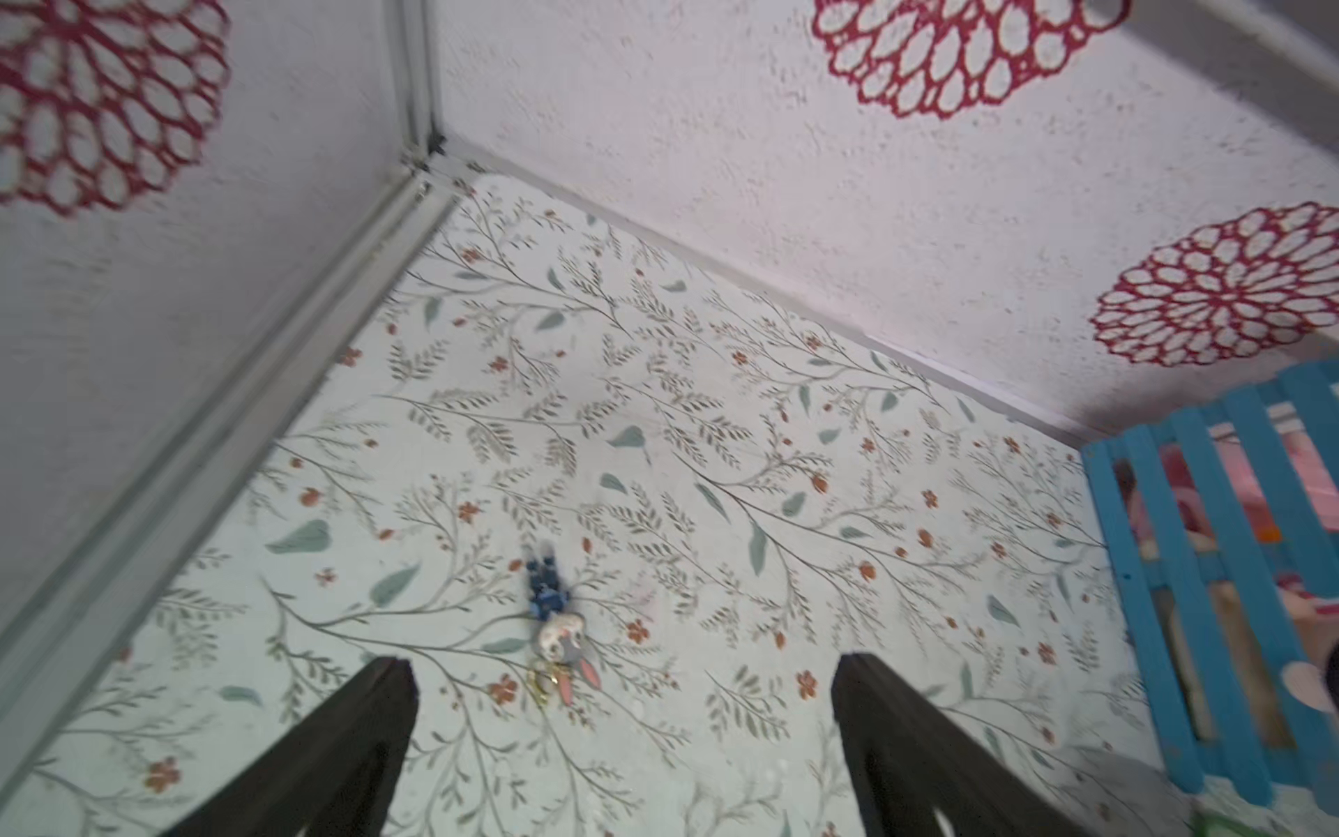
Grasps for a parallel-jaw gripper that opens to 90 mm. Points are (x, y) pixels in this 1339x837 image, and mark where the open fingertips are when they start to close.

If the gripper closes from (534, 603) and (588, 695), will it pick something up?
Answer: No

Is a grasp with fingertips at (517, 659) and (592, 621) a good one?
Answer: Yes

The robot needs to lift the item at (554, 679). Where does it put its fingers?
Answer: [[510, 649], [591, 609]]

